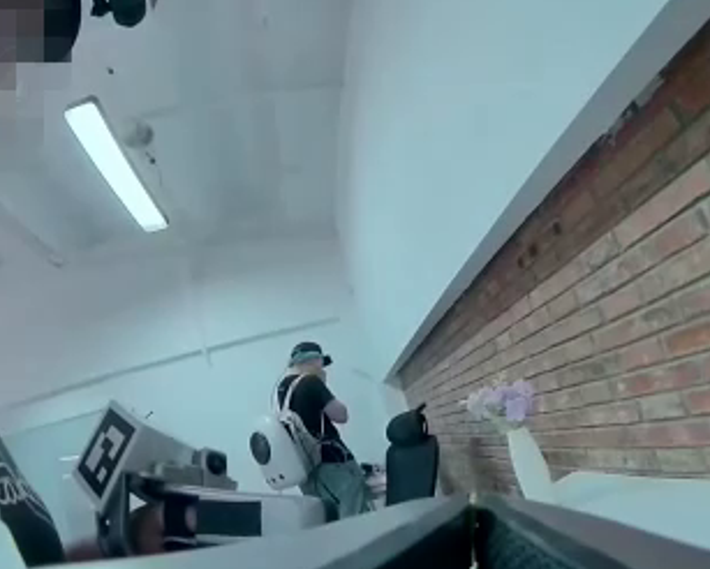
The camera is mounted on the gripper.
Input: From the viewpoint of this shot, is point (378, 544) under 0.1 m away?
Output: yes
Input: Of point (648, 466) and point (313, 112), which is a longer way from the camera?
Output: point (313, 112)
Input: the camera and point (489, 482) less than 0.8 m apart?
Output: no
